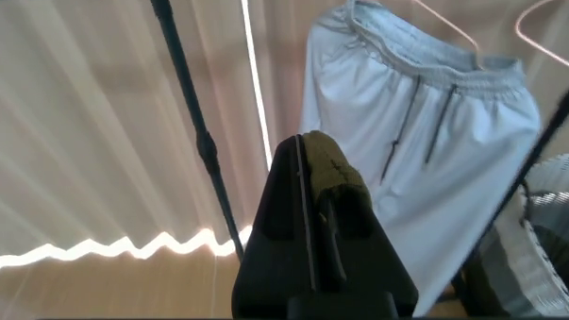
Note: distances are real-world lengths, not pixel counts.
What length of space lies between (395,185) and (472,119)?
22.4cm

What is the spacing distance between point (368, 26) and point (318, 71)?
10.0 cm

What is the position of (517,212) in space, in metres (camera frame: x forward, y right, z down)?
(0.812, 0.618, 0.140)

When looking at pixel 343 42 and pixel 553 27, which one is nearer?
pixel 343 42

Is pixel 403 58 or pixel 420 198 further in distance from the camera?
pixel 420 198

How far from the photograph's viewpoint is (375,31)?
388mm

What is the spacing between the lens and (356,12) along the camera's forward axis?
39.6 cm

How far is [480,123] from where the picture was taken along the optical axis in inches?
15.46

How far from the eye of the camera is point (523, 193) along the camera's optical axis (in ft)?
2.622

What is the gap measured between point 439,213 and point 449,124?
200 millimetres

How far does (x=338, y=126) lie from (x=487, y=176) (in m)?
0.227

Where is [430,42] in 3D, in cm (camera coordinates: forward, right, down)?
(38.1, 18.2, -14.6)

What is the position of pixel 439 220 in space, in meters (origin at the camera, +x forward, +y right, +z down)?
(0.575, 0.289, 0.113)

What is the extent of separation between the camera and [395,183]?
593 mm

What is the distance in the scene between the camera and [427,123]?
47.2cm

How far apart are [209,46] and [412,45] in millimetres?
422

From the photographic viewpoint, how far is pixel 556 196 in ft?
3.201

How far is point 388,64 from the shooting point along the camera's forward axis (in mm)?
403

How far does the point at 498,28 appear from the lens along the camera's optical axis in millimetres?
676

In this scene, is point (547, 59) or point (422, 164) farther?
point (547, 59)

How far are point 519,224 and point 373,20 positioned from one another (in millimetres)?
741
